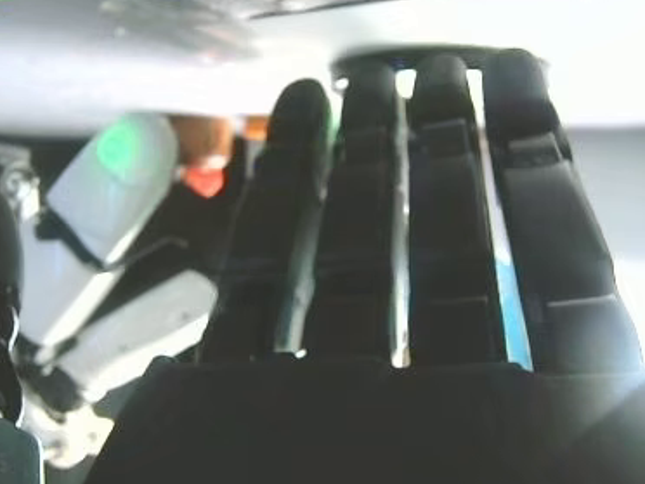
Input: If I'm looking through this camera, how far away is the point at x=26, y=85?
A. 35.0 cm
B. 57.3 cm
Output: A
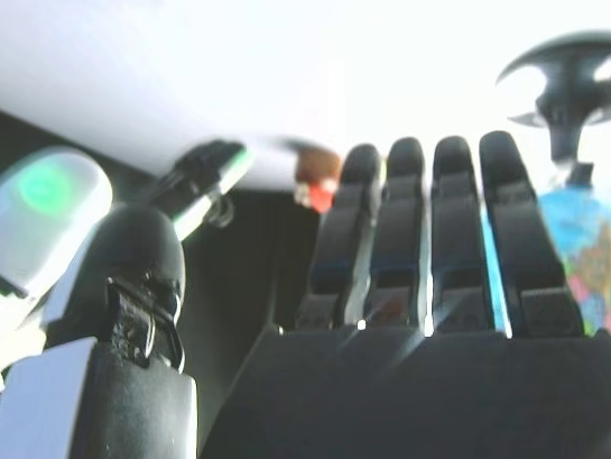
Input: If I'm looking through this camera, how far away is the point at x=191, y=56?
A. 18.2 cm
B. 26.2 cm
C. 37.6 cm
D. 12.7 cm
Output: C
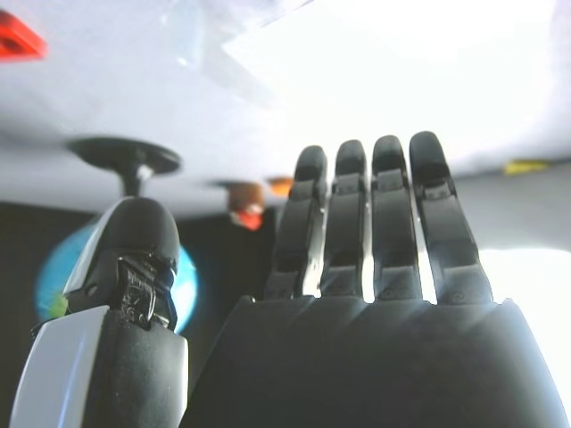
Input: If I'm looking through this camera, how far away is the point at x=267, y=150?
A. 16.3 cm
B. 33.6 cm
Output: B
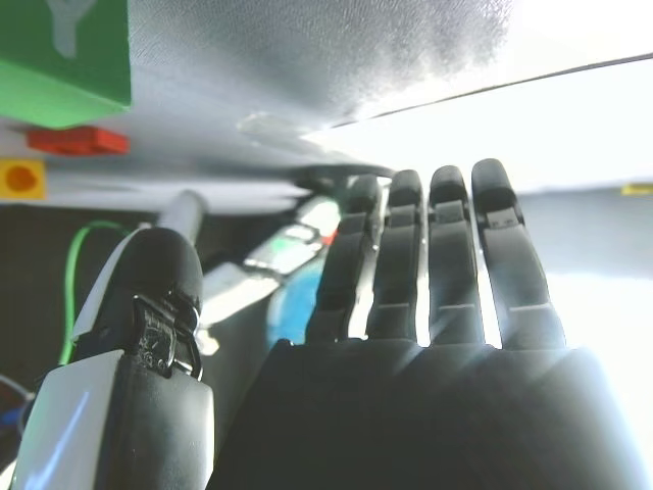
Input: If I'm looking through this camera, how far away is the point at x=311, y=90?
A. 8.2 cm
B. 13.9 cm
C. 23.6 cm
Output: B
